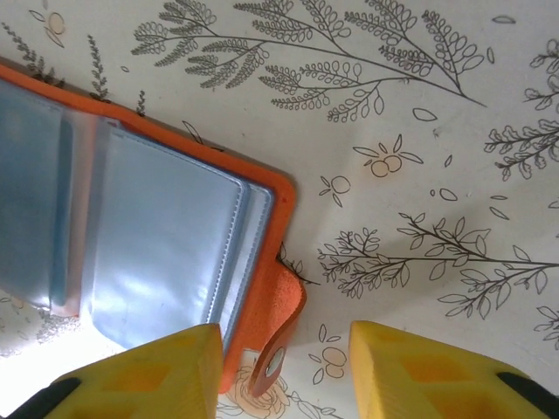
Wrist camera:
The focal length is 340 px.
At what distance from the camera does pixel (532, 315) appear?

about 98 millimetres

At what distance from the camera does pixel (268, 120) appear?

about 108 millimetres

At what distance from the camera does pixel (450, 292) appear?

about 104 millimetres

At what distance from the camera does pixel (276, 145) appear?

about 110 millimetres

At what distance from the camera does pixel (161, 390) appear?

about 61 millimetres

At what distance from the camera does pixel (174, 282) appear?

about 126 millimetres

